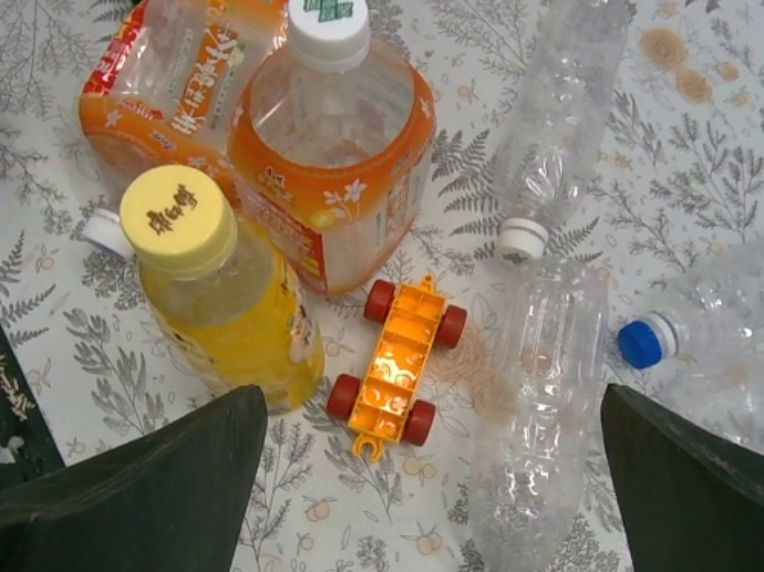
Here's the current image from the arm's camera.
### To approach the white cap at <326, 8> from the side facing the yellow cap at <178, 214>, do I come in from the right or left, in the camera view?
Left

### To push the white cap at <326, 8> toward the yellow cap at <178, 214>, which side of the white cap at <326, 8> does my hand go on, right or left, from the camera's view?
Right

